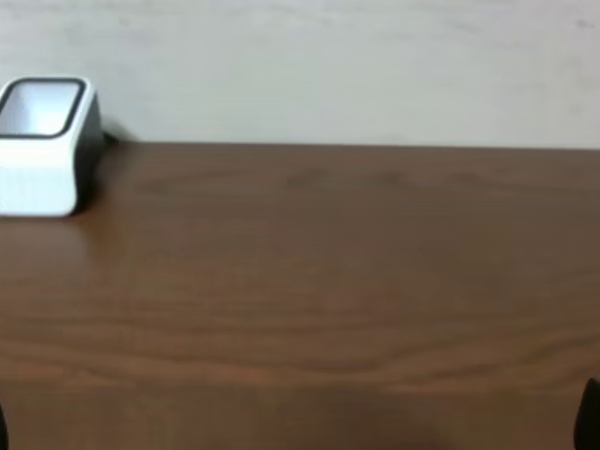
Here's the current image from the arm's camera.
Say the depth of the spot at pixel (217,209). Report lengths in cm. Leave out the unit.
48.1
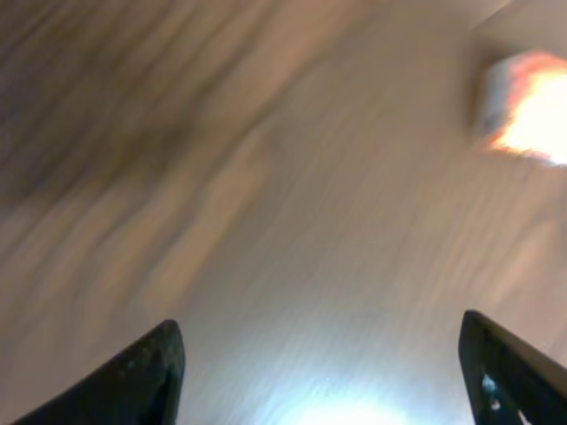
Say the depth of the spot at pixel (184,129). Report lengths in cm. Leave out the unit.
19.5
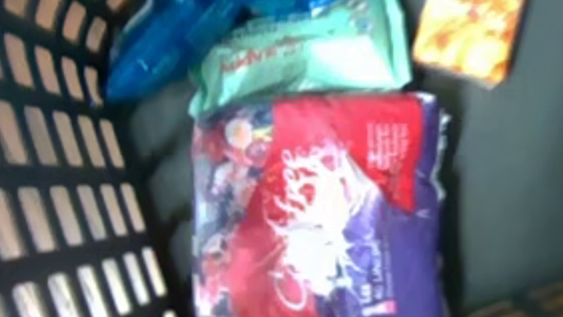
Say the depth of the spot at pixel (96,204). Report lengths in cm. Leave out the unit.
32.4
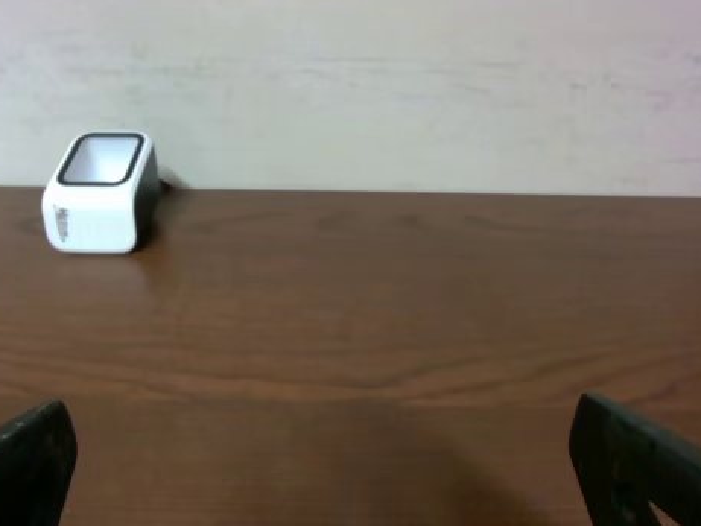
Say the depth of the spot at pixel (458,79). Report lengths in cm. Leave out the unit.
54.3
